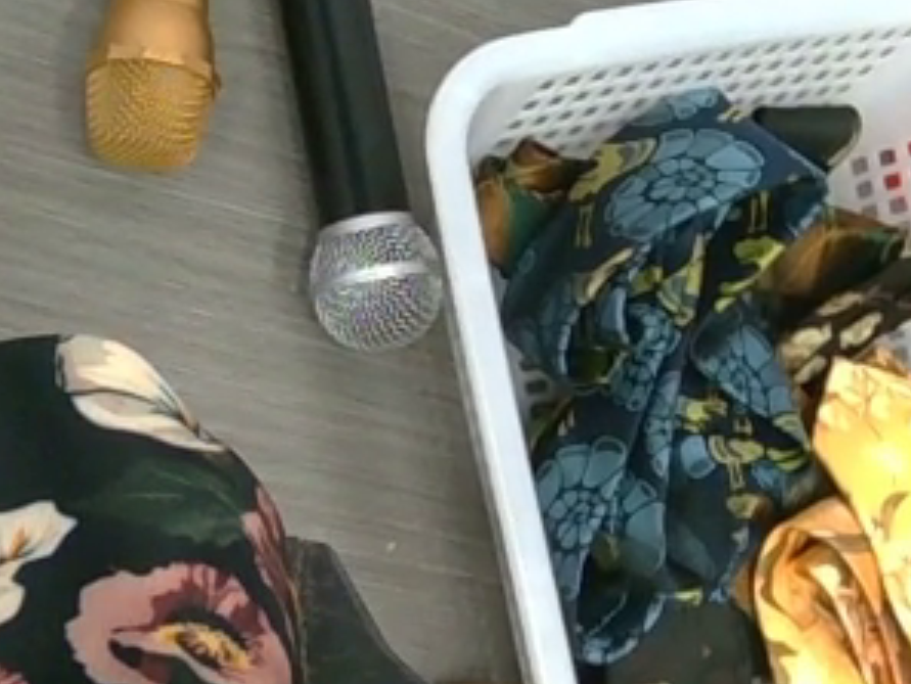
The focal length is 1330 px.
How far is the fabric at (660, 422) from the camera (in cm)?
49.3
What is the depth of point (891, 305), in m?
0.529
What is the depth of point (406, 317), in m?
0.490
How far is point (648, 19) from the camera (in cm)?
44.9
